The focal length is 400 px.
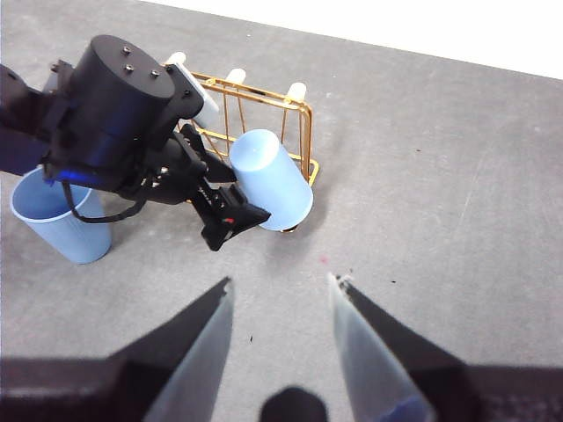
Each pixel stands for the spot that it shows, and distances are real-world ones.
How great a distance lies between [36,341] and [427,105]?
65.6cm

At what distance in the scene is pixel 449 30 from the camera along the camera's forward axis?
744 millimetres

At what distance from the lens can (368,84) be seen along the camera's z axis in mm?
718

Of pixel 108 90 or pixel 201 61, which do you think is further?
pixel 201 61

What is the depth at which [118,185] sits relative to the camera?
0.32m

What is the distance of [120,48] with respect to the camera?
10.79 inches

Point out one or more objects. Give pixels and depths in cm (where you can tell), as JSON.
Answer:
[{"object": "upright cup", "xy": [58, 221], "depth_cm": 40.0}, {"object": "rack", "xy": [303, 132]}]

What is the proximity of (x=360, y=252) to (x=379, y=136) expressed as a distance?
0.22m

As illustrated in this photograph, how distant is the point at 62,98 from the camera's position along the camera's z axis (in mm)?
265

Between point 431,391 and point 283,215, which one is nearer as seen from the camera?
point 431,391

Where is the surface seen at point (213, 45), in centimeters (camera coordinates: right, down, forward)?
(-14.7, -32.3, 77.9)

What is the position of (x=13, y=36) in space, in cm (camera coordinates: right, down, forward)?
(-53.8, -34.0, 77.3)

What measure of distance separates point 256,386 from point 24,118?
0.32m

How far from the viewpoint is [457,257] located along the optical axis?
0.50m

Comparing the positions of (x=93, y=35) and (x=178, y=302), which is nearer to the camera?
(x=178, y=302)

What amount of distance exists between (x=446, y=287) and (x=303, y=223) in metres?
0.19

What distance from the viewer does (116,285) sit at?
469 mm

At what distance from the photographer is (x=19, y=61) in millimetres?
724
